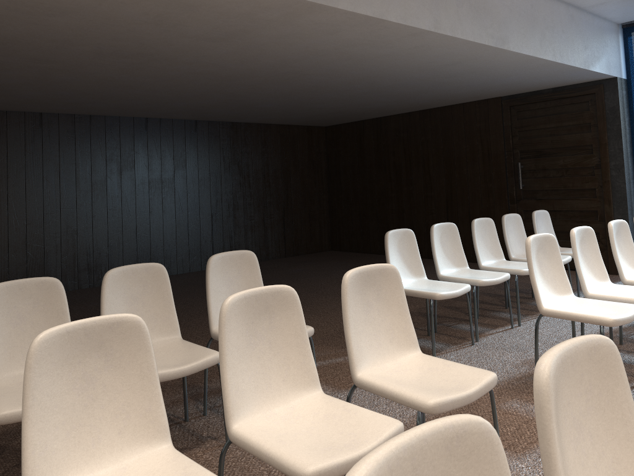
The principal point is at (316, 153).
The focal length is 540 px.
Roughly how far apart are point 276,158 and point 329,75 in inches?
171

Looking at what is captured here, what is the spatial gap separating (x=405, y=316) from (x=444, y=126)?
6442mm

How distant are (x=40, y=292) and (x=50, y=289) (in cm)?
4

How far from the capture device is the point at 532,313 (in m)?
5.07

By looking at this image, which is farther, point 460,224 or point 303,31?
point 460,224

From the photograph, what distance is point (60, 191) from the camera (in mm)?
7517

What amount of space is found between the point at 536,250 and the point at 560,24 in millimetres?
3299

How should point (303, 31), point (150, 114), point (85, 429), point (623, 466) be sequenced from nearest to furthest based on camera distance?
point (623, 466), point (85, 429), point (303, 31), point (150, 114)

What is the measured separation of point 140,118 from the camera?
8.34 m

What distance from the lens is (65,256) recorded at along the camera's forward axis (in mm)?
7489

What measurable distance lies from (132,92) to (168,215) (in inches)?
110

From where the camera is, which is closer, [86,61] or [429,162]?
[86,61]

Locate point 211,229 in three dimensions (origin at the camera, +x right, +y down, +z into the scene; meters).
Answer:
(-1.75, 1.25, 9.00)

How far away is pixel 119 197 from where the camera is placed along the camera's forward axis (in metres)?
8.05

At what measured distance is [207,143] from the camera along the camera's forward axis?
9082 millimetres

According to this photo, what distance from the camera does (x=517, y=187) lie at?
7.78m

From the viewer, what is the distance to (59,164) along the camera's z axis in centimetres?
753

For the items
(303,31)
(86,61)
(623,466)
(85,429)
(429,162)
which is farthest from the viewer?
(429,162)

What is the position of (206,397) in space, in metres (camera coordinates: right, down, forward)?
(-0.63, 1.39, 3.11)

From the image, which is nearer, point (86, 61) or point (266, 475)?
point (266, 475)

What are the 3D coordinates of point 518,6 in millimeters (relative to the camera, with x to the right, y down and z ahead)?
(1952, -1428, 5255)

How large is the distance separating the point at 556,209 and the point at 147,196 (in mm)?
5925

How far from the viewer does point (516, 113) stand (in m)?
7.80
